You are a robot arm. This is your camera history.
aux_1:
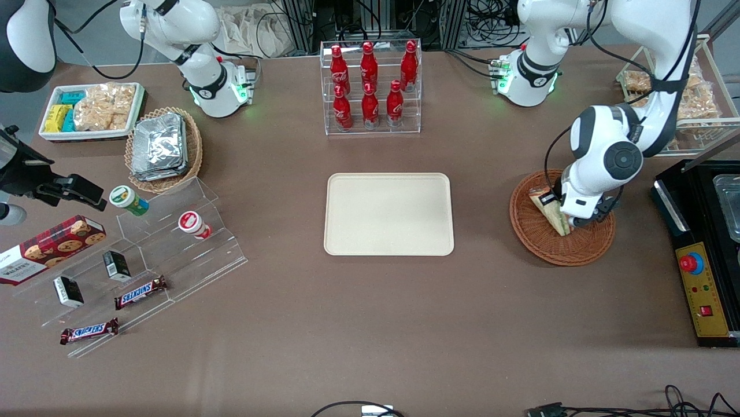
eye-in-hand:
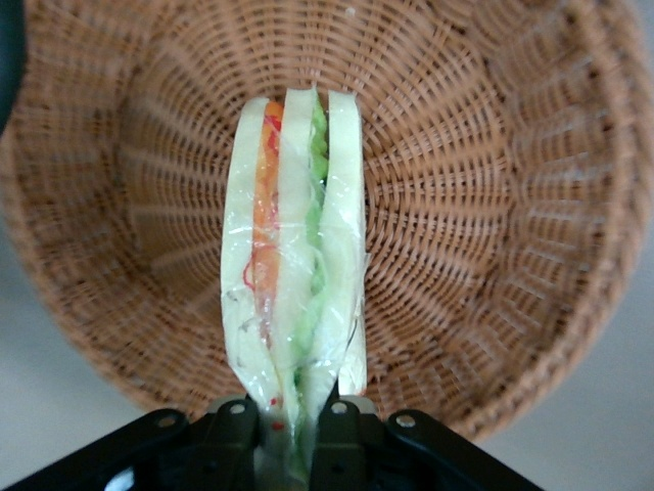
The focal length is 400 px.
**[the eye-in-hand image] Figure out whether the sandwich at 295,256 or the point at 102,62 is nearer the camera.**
The sandwich at 295,256.

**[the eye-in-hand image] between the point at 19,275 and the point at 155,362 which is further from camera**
The point at 19,275.

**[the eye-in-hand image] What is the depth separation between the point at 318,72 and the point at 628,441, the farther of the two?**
About 5.7 cm.

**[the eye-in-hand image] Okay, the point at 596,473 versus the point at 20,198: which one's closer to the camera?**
The point at 20,198.

